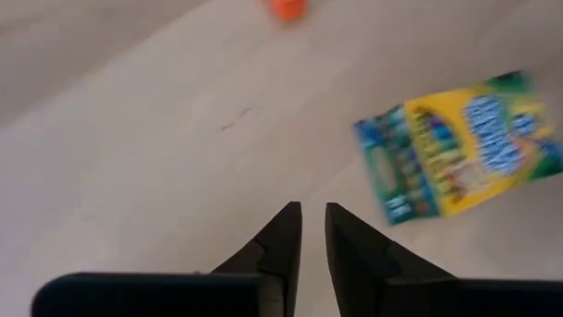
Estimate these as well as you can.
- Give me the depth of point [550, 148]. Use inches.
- 7.3 in
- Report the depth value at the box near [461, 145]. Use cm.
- 17.6 cm
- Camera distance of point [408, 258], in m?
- 0.065 m
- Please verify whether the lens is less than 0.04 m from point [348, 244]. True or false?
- false
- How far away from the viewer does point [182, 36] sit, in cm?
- 19.0 cm
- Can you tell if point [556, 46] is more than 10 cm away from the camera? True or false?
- true
